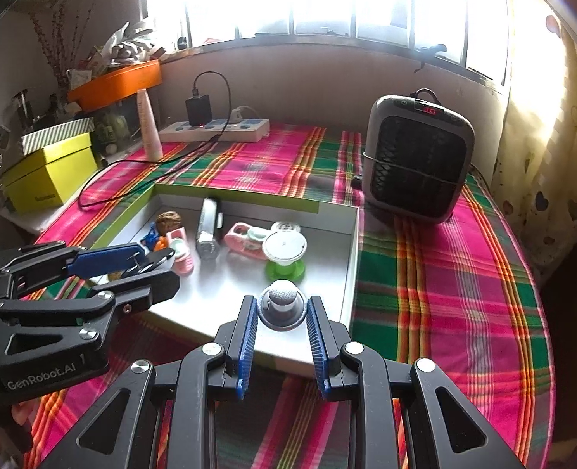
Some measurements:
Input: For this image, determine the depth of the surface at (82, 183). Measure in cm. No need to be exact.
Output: Somewhere near 37 centimeters.
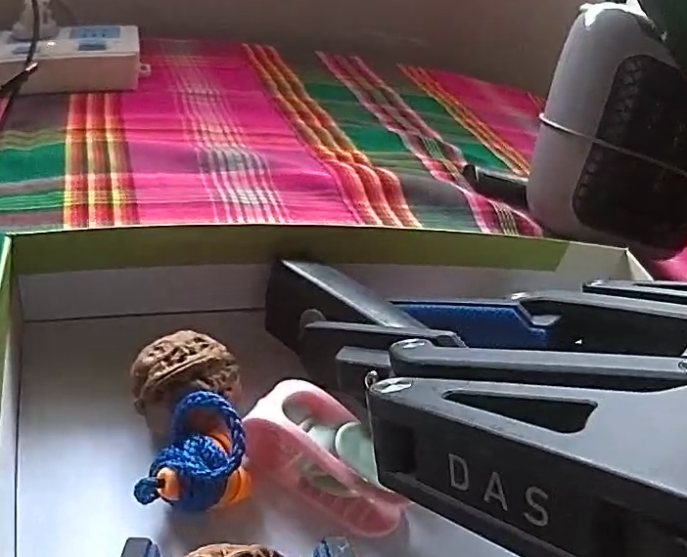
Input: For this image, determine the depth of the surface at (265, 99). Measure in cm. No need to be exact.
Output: Somewhere near 38 centimeters.
